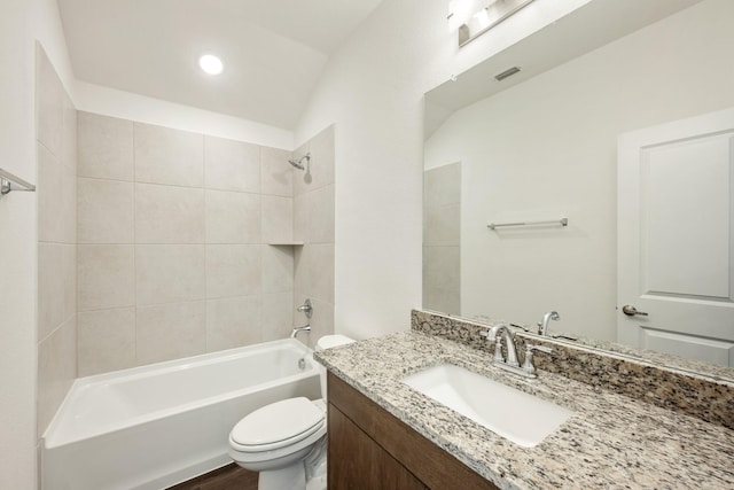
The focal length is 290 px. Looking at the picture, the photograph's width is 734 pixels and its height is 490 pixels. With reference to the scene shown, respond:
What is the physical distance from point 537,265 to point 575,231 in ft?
0.52

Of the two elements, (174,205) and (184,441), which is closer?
(184,441)

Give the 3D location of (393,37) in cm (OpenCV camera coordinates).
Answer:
(14, -107, 149)

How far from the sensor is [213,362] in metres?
2.18

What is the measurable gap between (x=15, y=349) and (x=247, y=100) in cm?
192

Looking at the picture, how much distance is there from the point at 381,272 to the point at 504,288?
668 mm

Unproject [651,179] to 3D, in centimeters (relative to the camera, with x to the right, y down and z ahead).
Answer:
(74, -17, 75)

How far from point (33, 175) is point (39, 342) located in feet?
2.26

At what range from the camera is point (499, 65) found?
1.05 meters

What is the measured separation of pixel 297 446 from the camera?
1296 millimetres

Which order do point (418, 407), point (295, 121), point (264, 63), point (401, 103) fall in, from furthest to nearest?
point (295, 121), point (264, 63), point (401, 103), point (418, 407)

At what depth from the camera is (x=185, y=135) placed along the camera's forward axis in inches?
83.0

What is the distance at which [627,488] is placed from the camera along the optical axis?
1.51 ft

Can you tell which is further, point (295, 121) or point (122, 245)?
point (295, 121)

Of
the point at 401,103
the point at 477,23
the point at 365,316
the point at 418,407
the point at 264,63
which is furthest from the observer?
the point at 264,63

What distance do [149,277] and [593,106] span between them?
254 cm

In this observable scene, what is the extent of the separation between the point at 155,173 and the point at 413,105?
1.81 metres

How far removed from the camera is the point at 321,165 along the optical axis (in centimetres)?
214

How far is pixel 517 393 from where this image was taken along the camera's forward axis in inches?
32.9

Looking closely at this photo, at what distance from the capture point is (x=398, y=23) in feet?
4.78

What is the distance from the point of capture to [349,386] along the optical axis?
0.93 metres

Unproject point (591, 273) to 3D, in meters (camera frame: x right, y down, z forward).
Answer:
(0.66, 0.08, 0.86)
